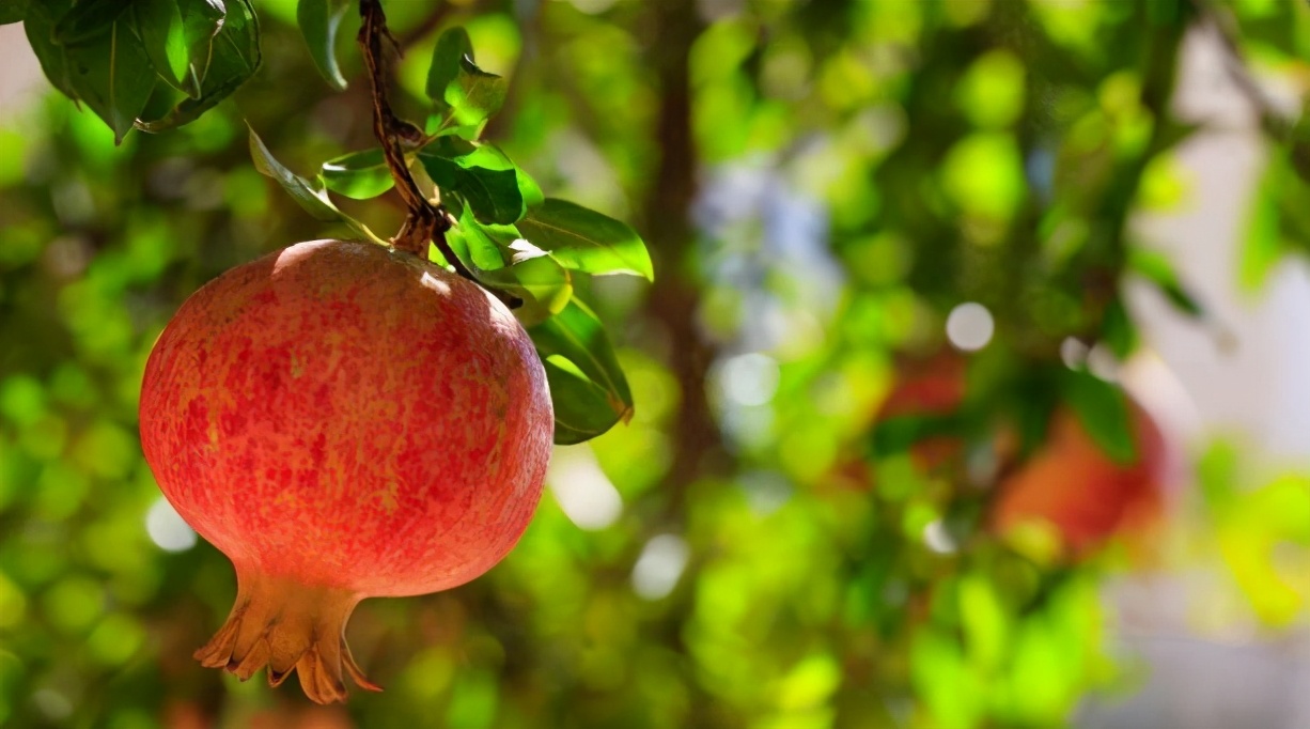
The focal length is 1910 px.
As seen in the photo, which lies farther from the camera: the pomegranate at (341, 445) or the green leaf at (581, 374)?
The green leaf is further away.

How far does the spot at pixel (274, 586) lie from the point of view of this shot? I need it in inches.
Roughly 16.2 in from the viewpoint.

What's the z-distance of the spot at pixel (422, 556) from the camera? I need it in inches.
The depth is 15.8 in.

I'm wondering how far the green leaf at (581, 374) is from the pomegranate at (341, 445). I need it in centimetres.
approx 9.5 cm

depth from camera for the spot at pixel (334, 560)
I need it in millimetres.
Maybe 399 mm.

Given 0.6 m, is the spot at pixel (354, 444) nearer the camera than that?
yes

